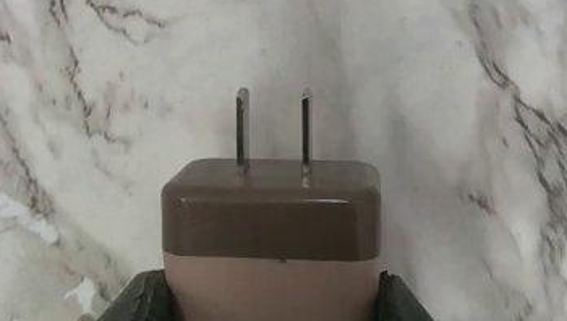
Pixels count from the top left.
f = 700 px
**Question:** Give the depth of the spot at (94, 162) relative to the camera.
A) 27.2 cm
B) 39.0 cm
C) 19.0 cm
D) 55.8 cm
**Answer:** C

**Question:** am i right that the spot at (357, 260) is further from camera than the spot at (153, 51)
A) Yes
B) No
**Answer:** B

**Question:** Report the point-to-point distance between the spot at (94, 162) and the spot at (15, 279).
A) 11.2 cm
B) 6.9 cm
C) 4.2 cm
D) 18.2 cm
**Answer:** C

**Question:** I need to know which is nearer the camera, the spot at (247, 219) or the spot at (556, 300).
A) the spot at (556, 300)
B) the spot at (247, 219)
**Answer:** B

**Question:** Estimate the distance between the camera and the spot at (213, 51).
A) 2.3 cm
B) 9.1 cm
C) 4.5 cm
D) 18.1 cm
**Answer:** D

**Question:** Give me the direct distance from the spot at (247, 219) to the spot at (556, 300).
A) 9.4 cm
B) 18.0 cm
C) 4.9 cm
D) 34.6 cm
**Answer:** A

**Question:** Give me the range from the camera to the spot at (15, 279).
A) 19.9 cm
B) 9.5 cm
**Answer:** A

